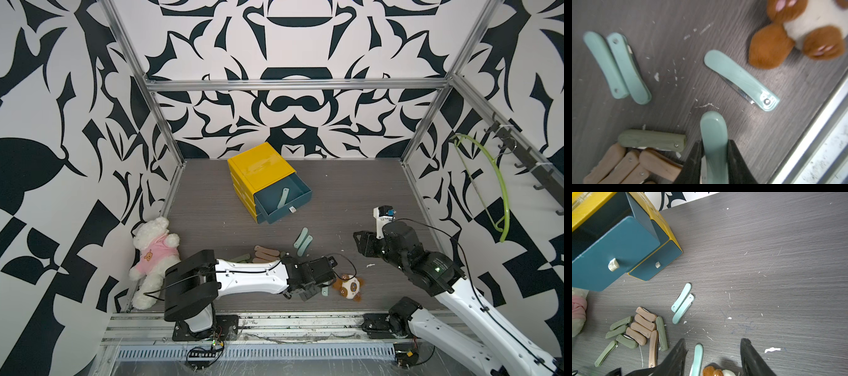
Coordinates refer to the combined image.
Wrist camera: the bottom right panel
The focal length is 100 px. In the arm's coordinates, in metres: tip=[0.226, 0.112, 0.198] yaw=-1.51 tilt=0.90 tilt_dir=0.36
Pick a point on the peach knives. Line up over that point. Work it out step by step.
Peach knives: at (644, 327)
Going straight down, the gripper lands at: (741, 334)
Offset right in the image ≈ -0.319 m
Offset up in the image ≈ 0.012 m
Image right, in the arm's axes = (cos(yaw), sin(yaw)) = (cos(-1.51), sin(-1.51)) = (0.061, -0.998)
Image up, in the arm's axes = (-sin(yaw), cos(yaw)) = (0.998, 0.061)
Move = offset right · image right + offset up · image up = -0.319 · (0.061, -0.998) + 0.012 · (0.998, 0.061) = (-0.007, 0.319) m
Goal = tip + move = (0.226, 0.112) + (-0.007, 0.319) = (0.219, 0.431) m
Distance to move = √((-0.007)² + 0.319²) = 0.319 m
Lined up already (within 0.02 m)? 0.319 ≥ 0.02, so no
